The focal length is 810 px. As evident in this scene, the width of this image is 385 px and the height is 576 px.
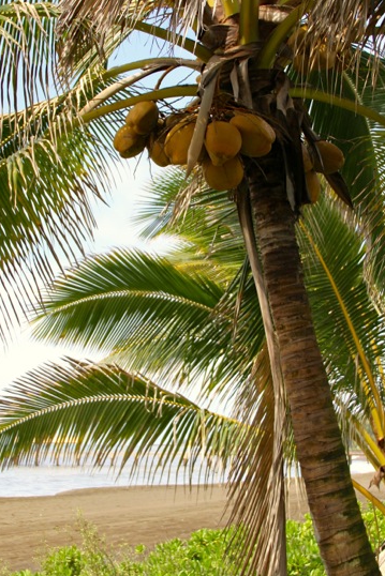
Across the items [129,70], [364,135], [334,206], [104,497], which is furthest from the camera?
[104,497]

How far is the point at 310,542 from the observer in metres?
7.34

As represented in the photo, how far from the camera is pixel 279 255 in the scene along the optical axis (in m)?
3.23

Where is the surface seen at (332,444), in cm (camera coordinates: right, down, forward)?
(52, 58, 302)

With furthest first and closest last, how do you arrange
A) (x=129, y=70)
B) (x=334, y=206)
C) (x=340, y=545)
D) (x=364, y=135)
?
(x=334, y=206) → (x=364, y=135) → (x=129, y=70) → (x=340, y=545)

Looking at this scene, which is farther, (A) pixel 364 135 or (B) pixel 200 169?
(A) pixel 364 135

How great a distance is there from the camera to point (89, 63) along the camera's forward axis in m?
3.48

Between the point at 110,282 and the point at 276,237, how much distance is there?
10.1 ft

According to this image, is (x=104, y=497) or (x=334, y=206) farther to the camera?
(x=104, y=497)

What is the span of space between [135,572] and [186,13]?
547 cm

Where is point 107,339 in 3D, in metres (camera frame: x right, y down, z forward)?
(-0.68, 0.42, 6.52)

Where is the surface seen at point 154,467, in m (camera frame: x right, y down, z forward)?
(-0.27, 1.31, 5.92)

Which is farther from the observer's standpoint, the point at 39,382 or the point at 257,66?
the point at 39,382

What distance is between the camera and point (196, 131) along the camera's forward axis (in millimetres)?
2916

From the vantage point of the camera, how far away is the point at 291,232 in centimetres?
328

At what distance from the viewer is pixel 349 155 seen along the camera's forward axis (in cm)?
480

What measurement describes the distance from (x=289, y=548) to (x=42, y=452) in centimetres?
235

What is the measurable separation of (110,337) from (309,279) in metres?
1.70

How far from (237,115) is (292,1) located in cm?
70

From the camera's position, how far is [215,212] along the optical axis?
558cm

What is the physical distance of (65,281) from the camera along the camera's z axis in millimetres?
6357

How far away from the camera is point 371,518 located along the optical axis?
901 cm

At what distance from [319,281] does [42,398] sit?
2.42 meters
